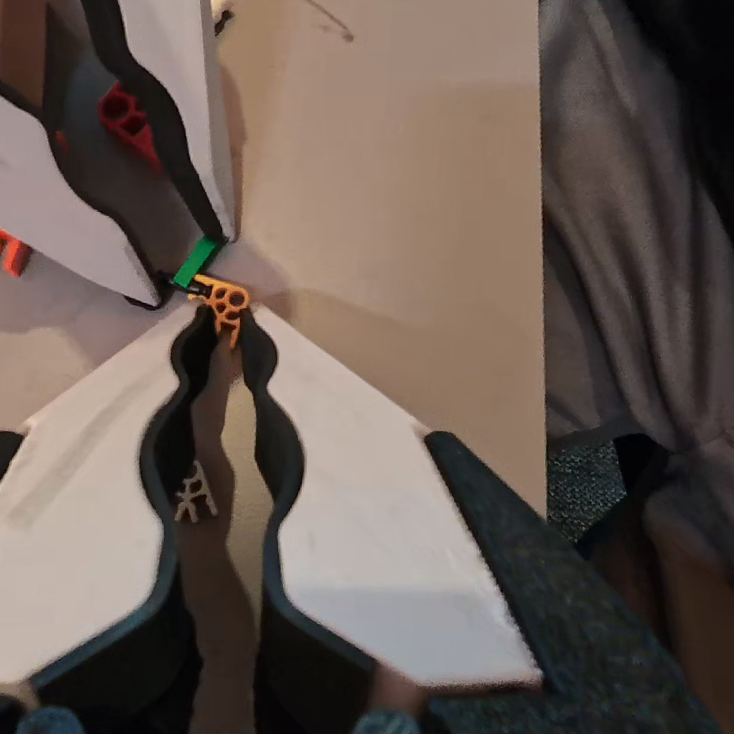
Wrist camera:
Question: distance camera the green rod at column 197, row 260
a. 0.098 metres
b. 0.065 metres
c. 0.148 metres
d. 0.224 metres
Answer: c. 0.148 metres

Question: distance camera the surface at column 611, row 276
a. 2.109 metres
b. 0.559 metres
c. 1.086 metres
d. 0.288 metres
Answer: d. 0.288 metres

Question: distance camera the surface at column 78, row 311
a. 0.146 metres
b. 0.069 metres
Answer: a. 0.146 metres

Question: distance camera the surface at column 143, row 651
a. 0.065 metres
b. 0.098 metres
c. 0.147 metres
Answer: a. 0.065 metres

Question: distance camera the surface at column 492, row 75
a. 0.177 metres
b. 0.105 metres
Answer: a. 0.177 metres

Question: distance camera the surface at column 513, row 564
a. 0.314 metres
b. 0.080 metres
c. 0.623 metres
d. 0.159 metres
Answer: b. 0.080 metres

